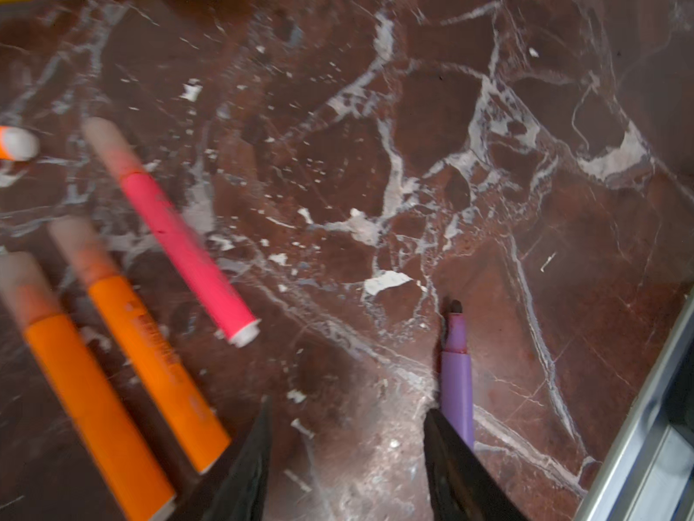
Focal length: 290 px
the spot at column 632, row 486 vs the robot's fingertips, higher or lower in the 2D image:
Lower.
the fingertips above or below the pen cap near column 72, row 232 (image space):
Below.
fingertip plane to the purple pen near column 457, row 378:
4.5 centimeters.
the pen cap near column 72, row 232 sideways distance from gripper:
13.3 centimeters to the left.
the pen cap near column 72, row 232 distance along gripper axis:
7.3 centimeters.
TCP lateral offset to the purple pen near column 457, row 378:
5.7 centimeters to the right.
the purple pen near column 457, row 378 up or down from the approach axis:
Down.
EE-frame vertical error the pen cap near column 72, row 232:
3.5 centimeters up.
